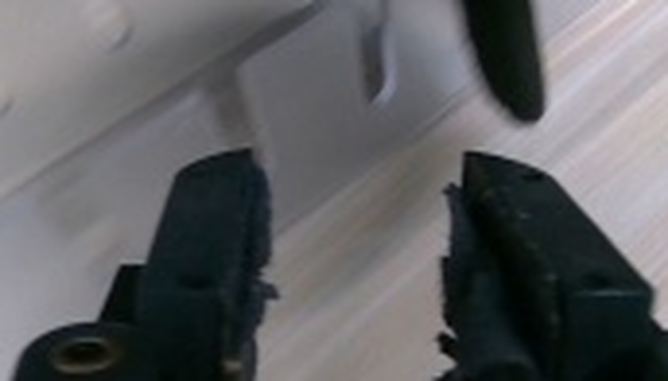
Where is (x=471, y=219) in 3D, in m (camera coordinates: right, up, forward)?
(0.018, -0.004, 0.111)

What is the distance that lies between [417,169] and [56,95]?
103 mm

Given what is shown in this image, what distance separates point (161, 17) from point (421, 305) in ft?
0.353

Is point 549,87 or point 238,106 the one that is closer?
point 238,106

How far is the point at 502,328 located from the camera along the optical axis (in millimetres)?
87

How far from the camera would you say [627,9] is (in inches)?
10.73

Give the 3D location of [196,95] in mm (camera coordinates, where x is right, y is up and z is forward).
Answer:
(-29, 20, 173)

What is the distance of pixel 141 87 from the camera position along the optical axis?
0.803ft

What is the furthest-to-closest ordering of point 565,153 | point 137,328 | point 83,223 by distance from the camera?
point 565,153 > point 83,223 > point 137,328

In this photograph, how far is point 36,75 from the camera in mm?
222

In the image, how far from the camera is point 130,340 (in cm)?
7.5

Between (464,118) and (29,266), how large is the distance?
0.135 m

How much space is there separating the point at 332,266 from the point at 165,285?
149 mm

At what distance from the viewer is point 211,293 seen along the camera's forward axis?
78 mm

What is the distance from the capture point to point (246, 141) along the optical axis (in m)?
0.192

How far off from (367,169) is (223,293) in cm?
16.4

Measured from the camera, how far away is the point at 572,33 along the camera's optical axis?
26.8cm

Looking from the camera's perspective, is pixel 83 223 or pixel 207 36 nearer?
pixel 83 223

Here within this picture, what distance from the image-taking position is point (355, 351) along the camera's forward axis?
8.36 inches

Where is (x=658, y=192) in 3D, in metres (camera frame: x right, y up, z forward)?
(0.087, 0.000, 0.233)

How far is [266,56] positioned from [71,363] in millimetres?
114

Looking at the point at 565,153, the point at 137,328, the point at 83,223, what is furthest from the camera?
the point at 565,153

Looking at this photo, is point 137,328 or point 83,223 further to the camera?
point 83,223
